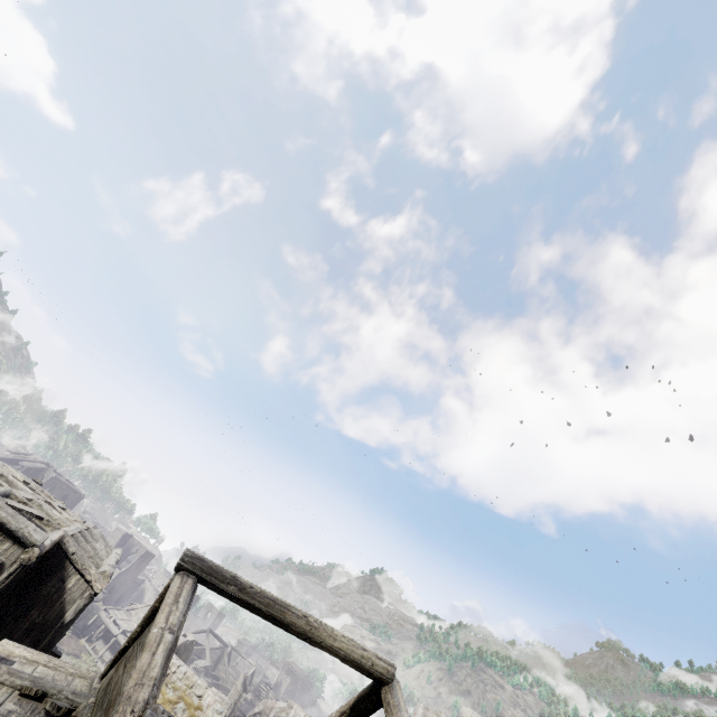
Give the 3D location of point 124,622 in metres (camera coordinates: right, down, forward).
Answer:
(-25.25, 28.52, 38.75)

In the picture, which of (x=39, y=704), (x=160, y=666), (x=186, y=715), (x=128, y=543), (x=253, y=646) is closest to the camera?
(x=160, y=666)

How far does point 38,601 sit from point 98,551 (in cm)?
478

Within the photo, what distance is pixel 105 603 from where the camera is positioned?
2172 inches

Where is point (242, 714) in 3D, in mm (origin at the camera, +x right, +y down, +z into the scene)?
(-15464, 47439, 47812)

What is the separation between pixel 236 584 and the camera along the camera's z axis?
7.18 meters

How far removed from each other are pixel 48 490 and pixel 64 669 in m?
55.3

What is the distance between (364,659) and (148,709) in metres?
4.59

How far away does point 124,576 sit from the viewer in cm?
5641

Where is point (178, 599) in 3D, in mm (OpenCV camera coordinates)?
(-3105, 4170, 6191)

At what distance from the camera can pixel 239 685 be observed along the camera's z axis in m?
31.7

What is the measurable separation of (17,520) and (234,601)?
848 centimetres

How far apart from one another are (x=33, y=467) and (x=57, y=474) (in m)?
3.14

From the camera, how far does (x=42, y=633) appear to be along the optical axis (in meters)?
11.6

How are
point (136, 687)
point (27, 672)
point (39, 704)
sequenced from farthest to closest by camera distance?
1. point (27, 672)
2. point (39, 704)
3. point (136, 687)

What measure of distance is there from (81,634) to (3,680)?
1742 inches

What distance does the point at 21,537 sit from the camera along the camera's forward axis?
10.6 meters

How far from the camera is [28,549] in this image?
34.5 ft

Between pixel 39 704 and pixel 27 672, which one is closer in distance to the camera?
pixel 39 704

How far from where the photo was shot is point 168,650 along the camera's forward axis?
5.25 meters

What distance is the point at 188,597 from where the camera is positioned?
638cm

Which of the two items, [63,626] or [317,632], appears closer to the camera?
[317,632]

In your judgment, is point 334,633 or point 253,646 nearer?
point 334,633
